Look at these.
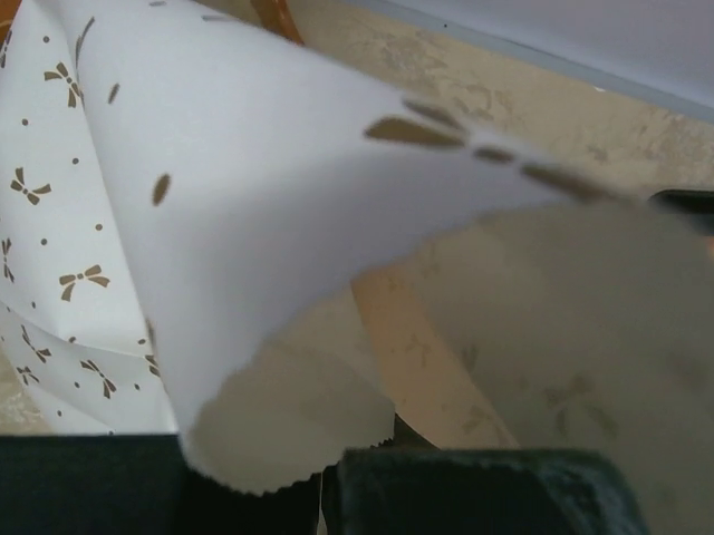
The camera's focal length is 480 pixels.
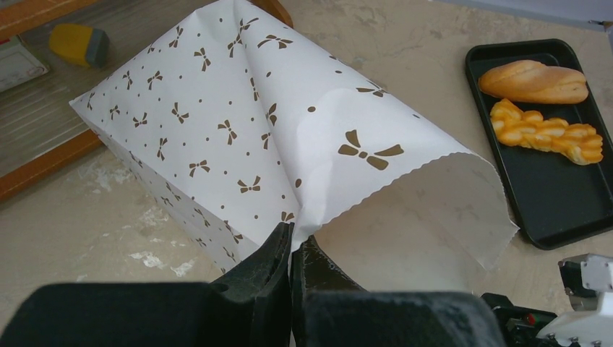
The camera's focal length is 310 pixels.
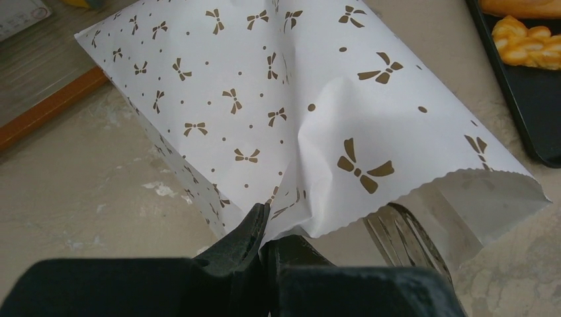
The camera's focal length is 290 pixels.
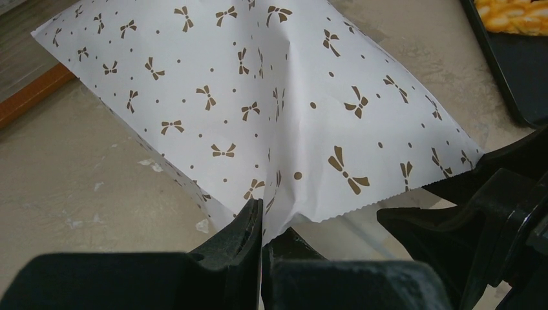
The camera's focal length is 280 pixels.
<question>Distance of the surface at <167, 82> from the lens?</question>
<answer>It's roughly 18.6 centimetres from the lens.</answer>
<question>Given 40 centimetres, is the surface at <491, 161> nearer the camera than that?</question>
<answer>yes</answer>
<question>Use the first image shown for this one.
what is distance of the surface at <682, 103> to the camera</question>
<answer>About 49.1 centimetres from the camera.</answer>
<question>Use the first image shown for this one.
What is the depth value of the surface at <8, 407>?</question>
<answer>About 32.9 centimetres.</answer>
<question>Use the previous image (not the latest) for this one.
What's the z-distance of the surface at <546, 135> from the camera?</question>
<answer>It's roughly 44.0 centimetres from the lens.</answer>
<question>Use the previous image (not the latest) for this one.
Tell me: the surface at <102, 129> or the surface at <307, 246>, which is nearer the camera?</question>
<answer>The surface at <307, 246> is nearer the lens.</answer>
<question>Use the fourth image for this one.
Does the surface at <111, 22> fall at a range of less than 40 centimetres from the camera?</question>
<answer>yes</answer>
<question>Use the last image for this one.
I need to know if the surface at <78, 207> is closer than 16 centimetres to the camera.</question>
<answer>no</answer>
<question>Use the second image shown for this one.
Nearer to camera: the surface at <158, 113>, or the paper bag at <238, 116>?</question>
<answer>Going with the paper bag at <238, 116>.</answer>
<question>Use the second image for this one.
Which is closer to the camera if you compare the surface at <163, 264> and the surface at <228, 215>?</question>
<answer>The surface at <228, 215>, it seems.</answer>
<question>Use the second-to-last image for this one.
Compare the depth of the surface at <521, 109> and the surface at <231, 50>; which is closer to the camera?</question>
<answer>The surface at <231, 50> is in front.</answer>
